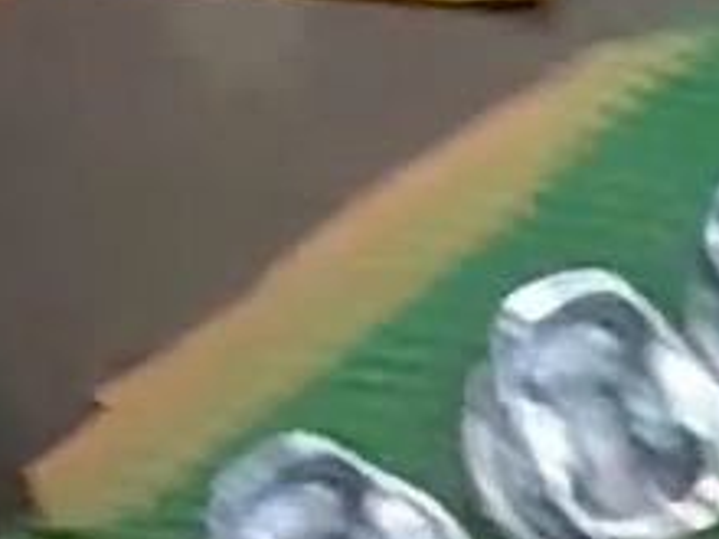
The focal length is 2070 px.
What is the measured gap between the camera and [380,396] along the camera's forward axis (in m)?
0.812

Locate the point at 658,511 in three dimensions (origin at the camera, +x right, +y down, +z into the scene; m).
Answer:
(0.086, 0.070, 0.596)

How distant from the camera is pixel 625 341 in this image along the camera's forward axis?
0.631 metres

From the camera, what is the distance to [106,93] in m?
1.690

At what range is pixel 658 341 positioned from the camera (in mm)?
623

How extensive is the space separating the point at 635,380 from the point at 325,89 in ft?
3.487

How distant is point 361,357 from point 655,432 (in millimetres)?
202

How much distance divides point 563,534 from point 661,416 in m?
0.046

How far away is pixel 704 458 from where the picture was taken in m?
0.602

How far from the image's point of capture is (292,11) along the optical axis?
1.663 meters

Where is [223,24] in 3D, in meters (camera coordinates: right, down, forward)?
(-0.109, -0.196, 1.666)

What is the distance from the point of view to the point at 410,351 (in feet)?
2.642

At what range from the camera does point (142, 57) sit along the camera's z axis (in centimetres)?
167.7

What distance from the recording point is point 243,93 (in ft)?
5.508

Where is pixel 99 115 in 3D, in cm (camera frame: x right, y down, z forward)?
(-21.2, -12.5, 169.5)
